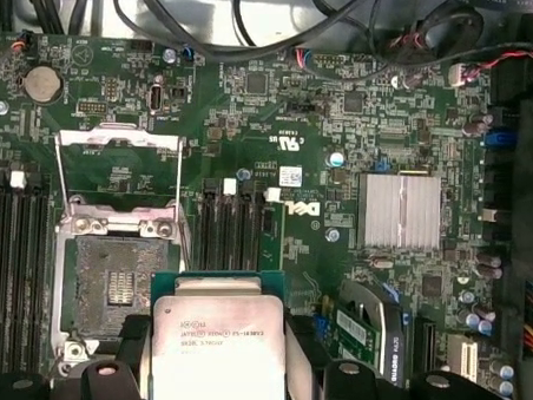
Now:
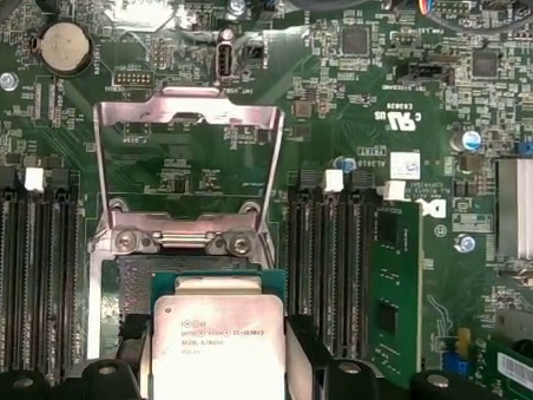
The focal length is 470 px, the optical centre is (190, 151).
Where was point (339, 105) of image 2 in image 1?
[242, 130]
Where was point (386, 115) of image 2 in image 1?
[277, 138]
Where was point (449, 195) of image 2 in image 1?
[323, 199]
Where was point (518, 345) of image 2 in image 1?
[349, 305]
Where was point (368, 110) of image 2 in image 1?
[264, 134]
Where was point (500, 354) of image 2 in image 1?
[338, 311]
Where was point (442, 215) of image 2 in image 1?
[317, 213]
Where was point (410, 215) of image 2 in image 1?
[279, 212]
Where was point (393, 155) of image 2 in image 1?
[281, 168]
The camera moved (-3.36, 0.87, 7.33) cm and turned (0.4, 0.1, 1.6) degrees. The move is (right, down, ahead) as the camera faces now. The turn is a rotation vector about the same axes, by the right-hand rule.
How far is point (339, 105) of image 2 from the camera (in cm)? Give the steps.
Match in image 1: (242, 130)
Lens distortion: small
With the camera's turn undone = (242, 130) rotated by (-0.4, -0.1, -1.6) degrees = (241, 132)
Shift in x = 241 − 339 = -98 px
Pixels from centre = 241 − 190 = 51 px
Depth = (focal length × move right − pixels from centre × move ahead) ÷ shift = (470 × (-3.36) − 51 × 7.33) ÷ (-98) = (-1579.2 − 373.83) ÷ (-98) = -1953.03 ÷ (-98) = 19.9 cm
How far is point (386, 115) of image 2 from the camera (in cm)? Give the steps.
Match in image 1: (277, 138)
Lens distortion: small
With the camera's turn undone = (277, 138) rotated by (-0.4, -0.1, -1.6) degrees = (276, 139)
Shift in x = 276 − 386 = -110 px
Pixels from centre = 276 − 190 = 86 px
Depth = (focal length × move right − pixels from centre × move ahead) ÷ shift = (470 × (-3.36) − 86 × 7.33) ÷ (-110) = (-1579.2 − 630.38) ÷ (-110) = -2209.58 ÷ (-110) = 20.1 cm
